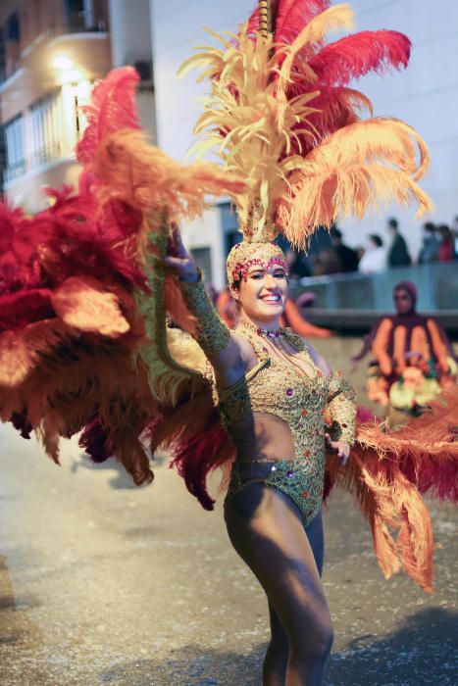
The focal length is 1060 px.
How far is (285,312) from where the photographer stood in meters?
14.5

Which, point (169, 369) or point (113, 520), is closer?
point (169, 369)

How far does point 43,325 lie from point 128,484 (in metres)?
5.79

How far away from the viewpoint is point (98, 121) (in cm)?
338

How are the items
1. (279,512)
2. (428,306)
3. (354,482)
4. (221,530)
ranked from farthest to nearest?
(428,306) → (221,530) → (354,482) → (279,512)

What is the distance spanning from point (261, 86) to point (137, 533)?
157 inches

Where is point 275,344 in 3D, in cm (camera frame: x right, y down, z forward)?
(17, 1, 386)

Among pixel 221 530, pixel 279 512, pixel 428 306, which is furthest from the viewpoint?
pixel 428 306

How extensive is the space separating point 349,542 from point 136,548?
1385mm

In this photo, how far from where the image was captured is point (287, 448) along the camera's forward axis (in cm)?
371

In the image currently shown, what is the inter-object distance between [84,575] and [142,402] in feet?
9.05

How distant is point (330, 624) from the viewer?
3512 mm

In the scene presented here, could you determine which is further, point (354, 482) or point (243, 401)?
point (354, 482)

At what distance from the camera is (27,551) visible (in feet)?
22.6

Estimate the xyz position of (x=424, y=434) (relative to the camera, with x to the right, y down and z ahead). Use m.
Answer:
(0.83, 0.39, 4.51)

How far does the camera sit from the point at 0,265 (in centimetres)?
329

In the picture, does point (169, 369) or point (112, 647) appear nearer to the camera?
point (169, 369)

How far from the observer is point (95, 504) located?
821 centimetres

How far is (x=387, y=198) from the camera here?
4098 mm

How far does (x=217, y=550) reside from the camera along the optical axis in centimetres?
679

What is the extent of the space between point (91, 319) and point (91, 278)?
18 centimetres

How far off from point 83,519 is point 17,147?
30.2 m

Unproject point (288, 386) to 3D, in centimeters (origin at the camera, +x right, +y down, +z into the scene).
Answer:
(21, 15, 373)
